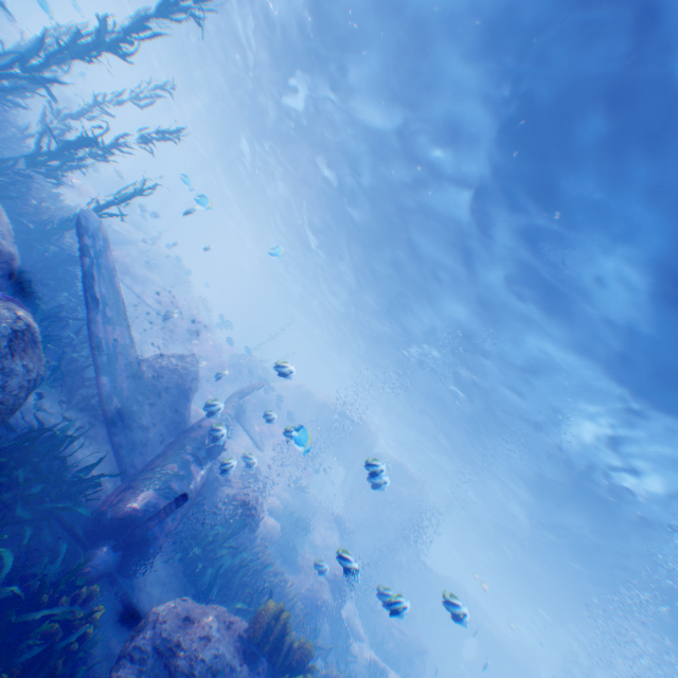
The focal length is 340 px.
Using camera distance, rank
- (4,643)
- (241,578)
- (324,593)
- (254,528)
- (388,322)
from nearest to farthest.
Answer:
(4,643) < (241,578) < (254,528) < (324,593) < (388,322)

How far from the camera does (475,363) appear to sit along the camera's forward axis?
680 inches

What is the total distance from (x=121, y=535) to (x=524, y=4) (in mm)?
13281

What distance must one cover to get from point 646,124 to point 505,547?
3373 centimetres

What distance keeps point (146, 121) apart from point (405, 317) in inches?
3368

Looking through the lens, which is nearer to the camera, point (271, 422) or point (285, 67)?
point (271, 422)

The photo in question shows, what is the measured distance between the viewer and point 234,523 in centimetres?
927

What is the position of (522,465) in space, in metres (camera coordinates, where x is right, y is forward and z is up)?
(10.34, 19.08, -7.12)

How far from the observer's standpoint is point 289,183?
24.7m

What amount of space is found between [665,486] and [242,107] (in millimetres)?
30762

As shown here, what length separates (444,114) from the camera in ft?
34.8

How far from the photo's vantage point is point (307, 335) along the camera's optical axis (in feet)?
181

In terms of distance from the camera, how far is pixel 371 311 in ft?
83.4

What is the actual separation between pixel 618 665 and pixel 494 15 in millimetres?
37896

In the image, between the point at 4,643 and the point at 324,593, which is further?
the point at 324,593

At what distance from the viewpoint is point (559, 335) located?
1166 centimetres

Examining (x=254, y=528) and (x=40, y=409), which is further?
(x=254, y=528)

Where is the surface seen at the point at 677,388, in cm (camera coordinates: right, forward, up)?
(925, 927, -135)

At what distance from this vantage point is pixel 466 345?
17.0m

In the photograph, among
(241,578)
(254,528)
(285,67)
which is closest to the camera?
(241,578)

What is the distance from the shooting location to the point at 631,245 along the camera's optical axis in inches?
324

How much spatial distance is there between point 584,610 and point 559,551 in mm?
6486

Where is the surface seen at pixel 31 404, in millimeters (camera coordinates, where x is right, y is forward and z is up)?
(-5692, 6270, -1205)
